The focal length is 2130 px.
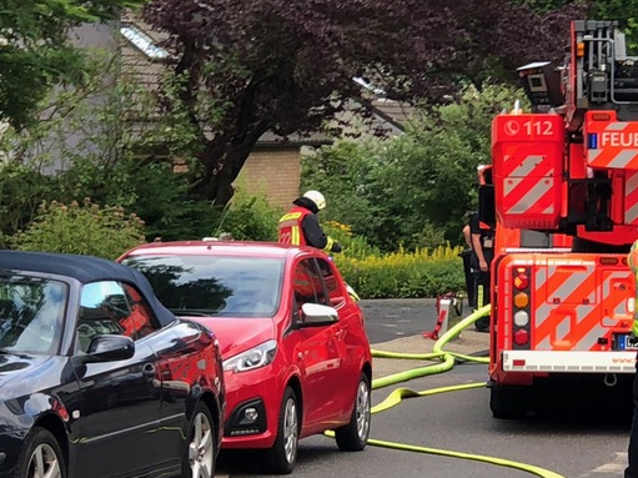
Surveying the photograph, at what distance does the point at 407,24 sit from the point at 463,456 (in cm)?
1216

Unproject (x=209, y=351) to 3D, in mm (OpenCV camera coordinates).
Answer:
(-645, 661, 12604)

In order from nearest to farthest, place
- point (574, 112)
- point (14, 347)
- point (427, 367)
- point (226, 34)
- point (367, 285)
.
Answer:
point (14, 347) → point (574, 112) → point (427, 367) → point (226, 34) → point (367, 285)

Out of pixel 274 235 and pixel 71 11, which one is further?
pixel 274 235

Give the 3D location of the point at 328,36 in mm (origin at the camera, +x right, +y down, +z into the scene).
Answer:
(122, -2447, 25862)

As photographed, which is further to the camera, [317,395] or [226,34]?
[226,34]

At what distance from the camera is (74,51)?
1470cm

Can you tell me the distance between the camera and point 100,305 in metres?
11.5

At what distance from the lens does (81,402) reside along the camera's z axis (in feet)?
34.9

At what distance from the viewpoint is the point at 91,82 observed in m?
16.5

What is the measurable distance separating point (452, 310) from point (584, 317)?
43.7 ft

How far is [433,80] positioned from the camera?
27.4m

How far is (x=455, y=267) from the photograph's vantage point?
120 ft

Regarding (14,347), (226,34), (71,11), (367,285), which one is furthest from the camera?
(367,285)

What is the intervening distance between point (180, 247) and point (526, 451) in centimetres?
295

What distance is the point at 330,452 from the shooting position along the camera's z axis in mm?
15701

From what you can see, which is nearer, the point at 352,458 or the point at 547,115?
the point at 352,458

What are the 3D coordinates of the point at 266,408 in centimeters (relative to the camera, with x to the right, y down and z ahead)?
(-34, 109, 1372)

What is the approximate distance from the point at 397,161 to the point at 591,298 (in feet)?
67.7

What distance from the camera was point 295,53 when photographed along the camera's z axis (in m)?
27.1

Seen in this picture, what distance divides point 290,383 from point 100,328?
299 cm

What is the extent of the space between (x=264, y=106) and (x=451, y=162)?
761cm

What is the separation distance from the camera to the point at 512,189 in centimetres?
1796
